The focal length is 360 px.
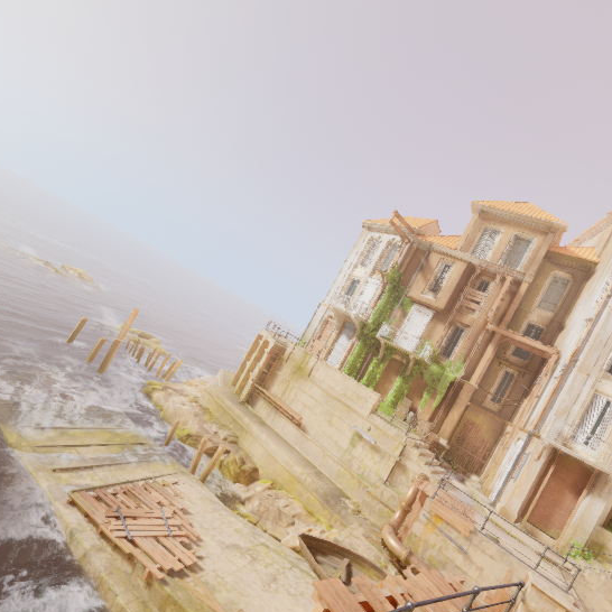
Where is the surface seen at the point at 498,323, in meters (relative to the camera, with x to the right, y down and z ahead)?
(13.18, 1.26, 24.40)

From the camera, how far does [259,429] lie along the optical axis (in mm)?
22443

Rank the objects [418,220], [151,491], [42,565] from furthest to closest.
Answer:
[418,220] → [151,491] → [42,565]

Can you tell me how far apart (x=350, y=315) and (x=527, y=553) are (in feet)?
58.9

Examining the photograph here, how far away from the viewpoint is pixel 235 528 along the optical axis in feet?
49.6

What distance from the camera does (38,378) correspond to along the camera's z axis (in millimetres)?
21656

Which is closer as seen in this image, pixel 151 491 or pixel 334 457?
pixel 151 491

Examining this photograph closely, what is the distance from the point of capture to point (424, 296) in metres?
26.7

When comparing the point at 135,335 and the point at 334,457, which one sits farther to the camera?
the point at 135,335

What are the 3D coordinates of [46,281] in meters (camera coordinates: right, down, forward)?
(-33.54, -2.97, 46.88)

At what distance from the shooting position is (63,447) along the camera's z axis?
15971 millimetres

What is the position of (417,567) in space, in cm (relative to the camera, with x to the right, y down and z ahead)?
(428, 1003, 1322)

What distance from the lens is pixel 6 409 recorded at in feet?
55.2

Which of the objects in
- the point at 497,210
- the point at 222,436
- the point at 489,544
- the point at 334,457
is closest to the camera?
the point at 489,544

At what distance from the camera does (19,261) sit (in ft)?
162

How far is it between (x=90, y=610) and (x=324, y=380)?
15746 mm

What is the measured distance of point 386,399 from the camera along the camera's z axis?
2587cm

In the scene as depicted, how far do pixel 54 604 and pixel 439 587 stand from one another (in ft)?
36.5

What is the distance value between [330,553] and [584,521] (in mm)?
12110

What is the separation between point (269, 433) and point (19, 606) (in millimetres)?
14299

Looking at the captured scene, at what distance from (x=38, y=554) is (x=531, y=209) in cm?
3251

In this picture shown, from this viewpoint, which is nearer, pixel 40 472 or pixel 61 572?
pixel 61 572

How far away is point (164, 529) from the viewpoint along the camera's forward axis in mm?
12787
